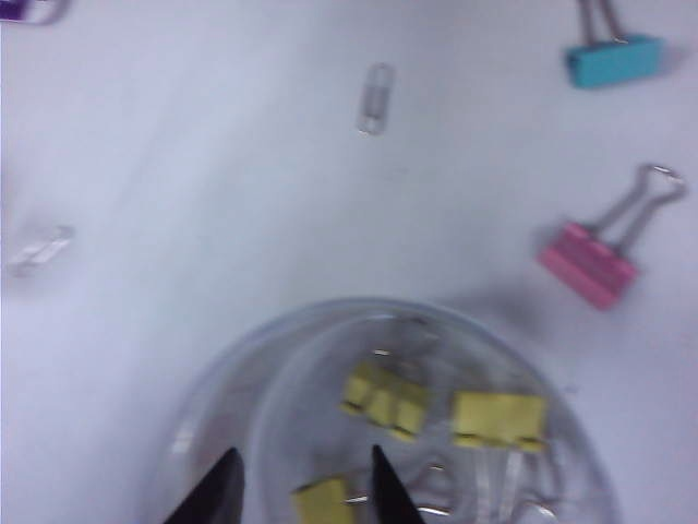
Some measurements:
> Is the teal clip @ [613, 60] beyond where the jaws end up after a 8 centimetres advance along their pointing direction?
Yes.
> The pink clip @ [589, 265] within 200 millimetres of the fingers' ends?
Yes.
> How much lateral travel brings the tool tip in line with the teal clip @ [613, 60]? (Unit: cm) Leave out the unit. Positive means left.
-8.9
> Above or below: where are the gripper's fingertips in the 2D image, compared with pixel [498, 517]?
Above.
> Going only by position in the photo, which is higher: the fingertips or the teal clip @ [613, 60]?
The teal clip @ [613, 60].
